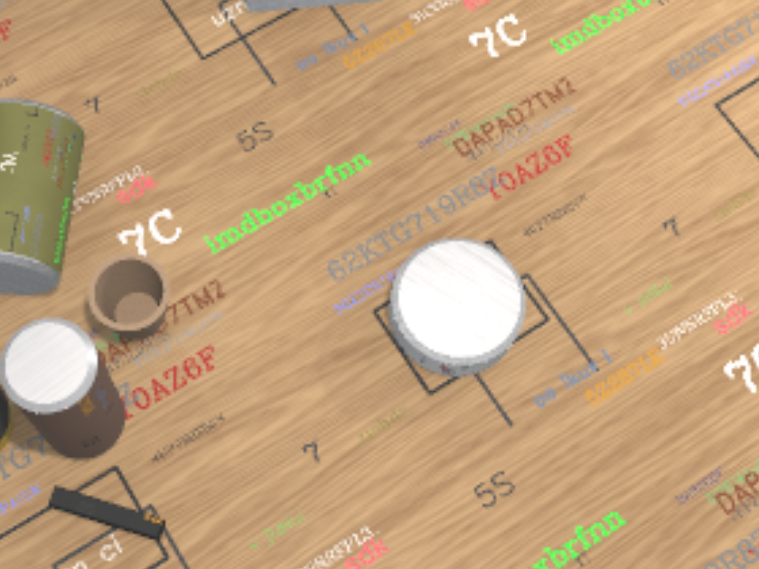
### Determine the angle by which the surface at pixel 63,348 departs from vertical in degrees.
Roughly 90°

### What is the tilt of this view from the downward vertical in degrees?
Roughly 19°

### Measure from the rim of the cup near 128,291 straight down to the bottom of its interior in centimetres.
Roughly 4.4 centimetres

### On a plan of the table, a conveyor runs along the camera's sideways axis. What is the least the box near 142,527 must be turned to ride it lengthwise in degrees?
Roughly 16°

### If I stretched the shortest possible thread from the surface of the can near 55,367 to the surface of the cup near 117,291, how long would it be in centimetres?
Roughly 2.4 centimetres

